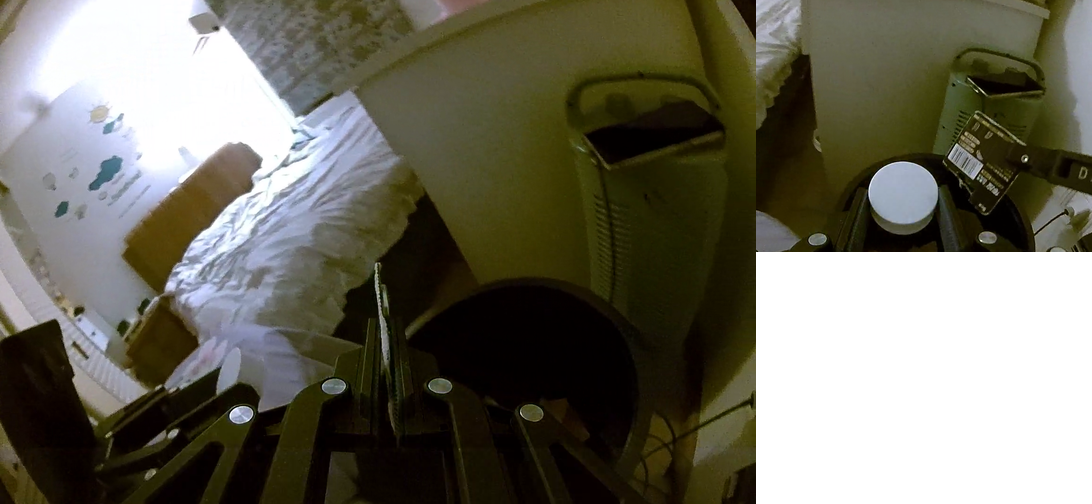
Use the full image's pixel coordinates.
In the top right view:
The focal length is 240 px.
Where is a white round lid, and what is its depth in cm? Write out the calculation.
Pixel: (902, 197)
Edges: (903, 161), (903, 235)
Size in the image = 235 − 161 = 74 px
True size ≈ 3.8 cm
Depth = focal length × true size ÷ size in the image = 240 × 3.8 ÷ 74 = 12.3 cm
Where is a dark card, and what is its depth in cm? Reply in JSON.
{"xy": [980, 170], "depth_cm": 18.7}
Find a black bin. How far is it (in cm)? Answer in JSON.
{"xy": [1019, 218], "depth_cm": 31.1}
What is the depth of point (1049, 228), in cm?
46.8
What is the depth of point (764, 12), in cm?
102.4
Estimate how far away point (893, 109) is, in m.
0.604
